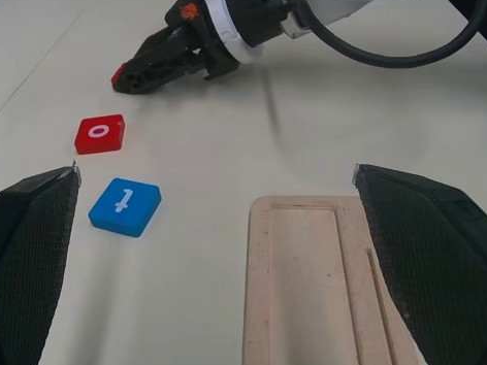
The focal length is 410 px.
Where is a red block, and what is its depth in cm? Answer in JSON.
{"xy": [99, 135], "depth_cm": 28.9}
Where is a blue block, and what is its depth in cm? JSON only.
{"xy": [125, 208], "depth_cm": 22.7}
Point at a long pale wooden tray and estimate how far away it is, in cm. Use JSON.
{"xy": [324, 321], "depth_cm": 16.3}
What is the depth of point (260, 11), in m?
0.26
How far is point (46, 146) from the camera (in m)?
0.30
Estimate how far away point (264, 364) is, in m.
0.15
